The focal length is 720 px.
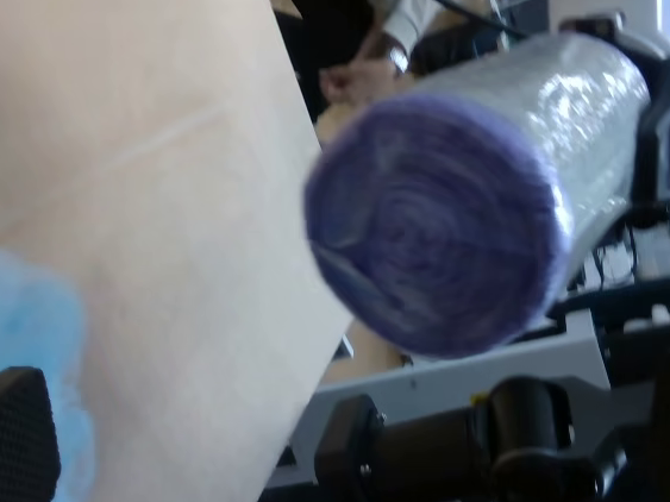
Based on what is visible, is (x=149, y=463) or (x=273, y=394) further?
(x=273, y=394)

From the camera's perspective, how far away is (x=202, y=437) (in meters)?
0.472

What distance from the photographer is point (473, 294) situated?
0.160 metres

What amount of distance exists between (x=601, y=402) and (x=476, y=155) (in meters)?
0.446

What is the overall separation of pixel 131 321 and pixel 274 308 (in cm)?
20.0

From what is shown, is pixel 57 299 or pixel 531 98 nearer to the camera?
pixel 531 98

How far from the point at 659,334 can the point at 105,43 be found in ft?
2.209

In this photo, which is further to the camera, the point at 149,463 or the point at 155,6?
the point at 155,6

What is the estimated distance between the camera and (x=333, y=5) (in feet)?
5.941

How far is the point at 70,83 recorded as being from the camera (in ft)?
1.434

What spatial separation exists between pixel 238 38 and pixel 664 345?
57.0cm

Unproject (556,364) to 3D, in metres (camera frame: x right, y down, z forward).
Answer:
(0.253, 0.130, 0.836)

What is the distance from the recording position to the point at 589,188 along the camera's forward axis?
16.5cm

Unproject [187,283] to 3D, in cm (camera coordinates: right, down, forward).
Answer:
(-10.2, 2.3, 50.3)

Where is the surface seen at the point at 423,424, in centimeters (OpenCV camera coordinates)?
(6.9, 13.6, 57.4)

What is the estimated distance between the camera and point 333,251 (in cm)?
17.5

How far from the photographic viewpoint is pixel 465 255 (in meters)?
0.158

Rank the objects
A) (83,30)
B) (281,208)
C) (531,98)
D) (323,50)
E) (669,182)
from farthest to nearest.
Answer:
(323,50) > (281,208) > (83,30) > (669,182) > (531,98)

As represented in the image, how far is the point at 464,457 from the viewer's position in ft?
1.764

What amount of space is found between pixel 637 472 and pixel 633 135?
0.409 meters

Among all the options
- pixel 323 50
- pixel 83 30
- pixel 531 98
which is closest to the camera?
pixel 531 98

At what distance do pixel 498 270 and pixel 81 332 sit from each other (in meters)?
0.294

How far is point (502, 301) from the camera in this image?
0.157 m
